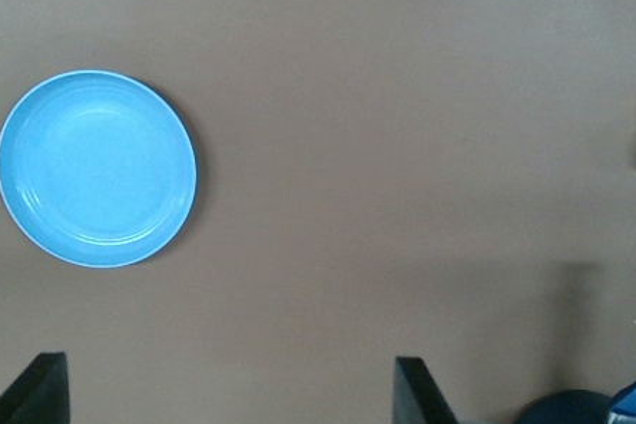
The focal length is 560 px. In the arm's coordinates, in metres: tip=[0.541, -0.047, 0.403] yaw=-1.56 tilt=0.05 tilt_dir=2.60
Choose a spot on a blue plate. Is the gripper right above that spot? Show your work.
Blue plate: at (95, 162)
Spot straight below the gripper: (269, 163)
Offset right in the picture ≈ -0.176 m
Offset up in the picture ≈ 0.003 m
Picture right, in the arm's axes = (cos(yaw), sin(yaw)) = (cos(-1.56), sin(-1.56)) = (0.011, -1.000)
Picture up, in the arm's axes = (-sin(yaw), cos(yaw)) = (1.000, 0.011)
Move = offset right × picture right + offset up × picture up = -0.176 × (0.011, -1.000) + 0.003 × (1.000, 0.011) = (0.001, 0.176) m
New position = tip + move = (0.541, -0.047) + (0.001, 0.176) = (0.542, 0.129) m
Length of the move = √(0.001² + 0.176²) = 0.176 m
Lined up (within 0.02 m)? 0.176 ≥ 0.02, so no
